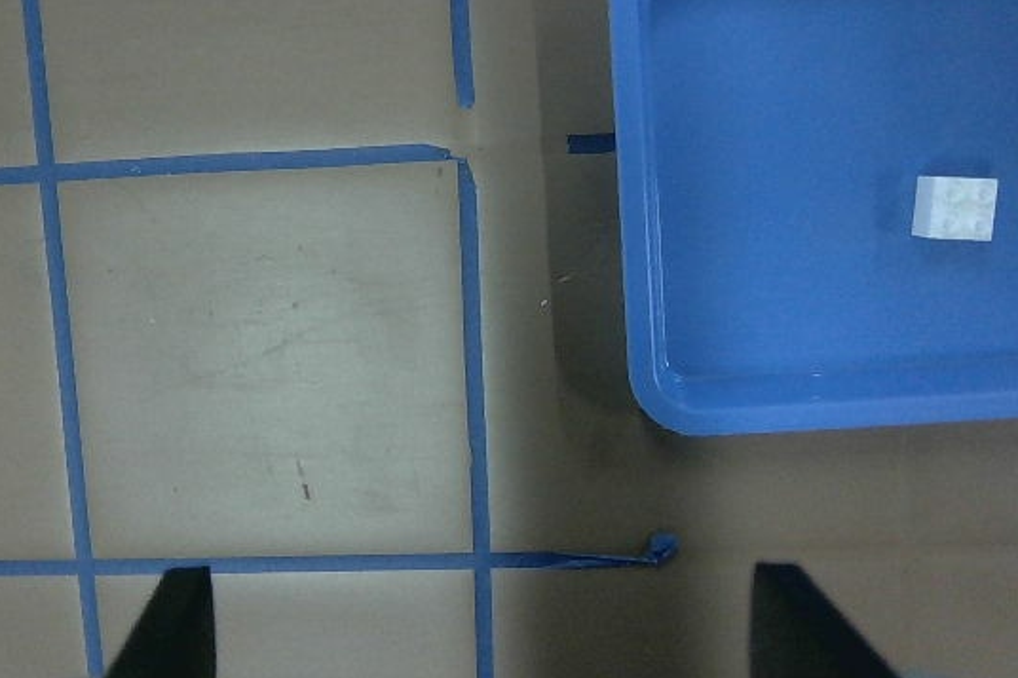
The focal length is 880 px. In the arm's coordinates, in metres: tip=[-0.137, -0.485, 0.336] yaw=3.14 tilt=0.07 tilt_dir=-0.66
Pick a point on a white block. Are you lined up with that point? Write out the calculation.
White block: at (956, 207)
Going straight down, the gripper lands at: (481, 316)
Error right in the picture ≈ 0.247 m
Error up in the picture ≈ 0.057 m
Picture right, in the arm's axes = (cos(yaw), sin(yaw)) = (cos(3.14), sin(3.14)) = (-1.000, 0.002)
Picture up, in the arm's axes = (-sin(yaw), cos(yaw)) = (-0.002, -1.000)
Move = error right × picture right + error up × picture up = 0.247 × (-1.000, 0.002) + 0.057 × (-0.002, -1.000) = (-0.247, -0.057) m
Target = tip + move = (-0.137, -0.485) + (-0.247, -0.057) = (-0.384, -0.542) m
Length of the move = √((-0.247)² + (-0.057)²) = 0.253 m
Lined up (within 0.02 m)? 0.253 ≥ 0.02, so no
